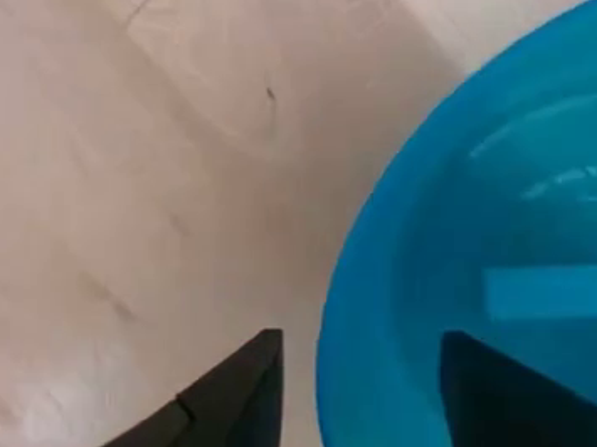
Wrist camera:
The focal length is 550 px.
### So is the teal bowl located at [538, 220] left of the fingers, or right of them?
Right

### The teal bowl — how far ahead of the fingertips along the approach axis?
2.0 centimetres

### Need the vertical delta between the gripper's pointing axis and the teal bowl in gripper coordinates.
Up by 2.2 centimetres

